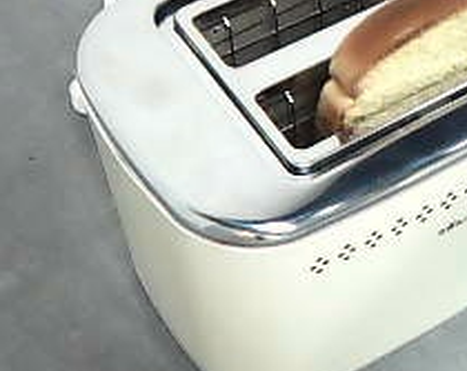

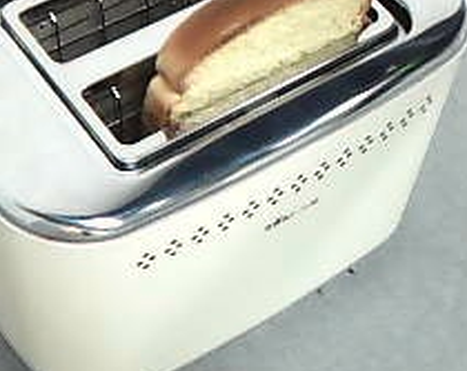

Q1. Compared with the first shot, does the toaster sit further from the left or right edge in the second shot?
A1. right

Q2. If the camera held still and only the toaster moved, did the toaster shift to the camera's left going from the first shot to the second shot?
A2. yes

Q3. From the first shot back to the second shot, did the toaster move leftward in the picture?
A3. yes

